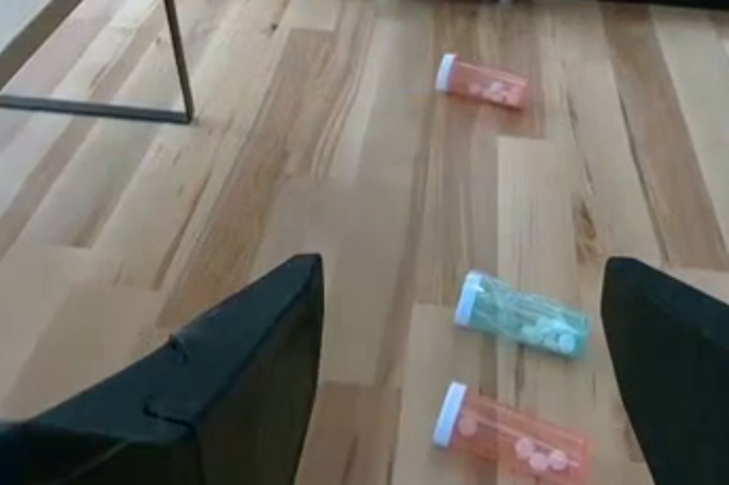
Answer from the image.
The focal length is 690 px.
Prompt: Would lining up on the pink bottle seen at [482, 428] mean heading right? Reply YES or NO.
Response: YES.

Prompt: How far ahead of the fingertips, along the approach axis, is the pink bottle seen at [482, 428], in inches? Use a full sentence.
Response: The forward offset of the pink bottle seen at [482, 428] from the gripper's fingertips along the gripper's axis is 5.9 inches.

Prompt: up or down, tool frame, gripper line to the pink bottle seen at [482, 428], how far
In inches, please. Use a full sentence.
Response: In the eye-in-hand camera, the up/down gap between the gripper's aim and the pink bottle seen at [482, 428] is 6.1 inches down.

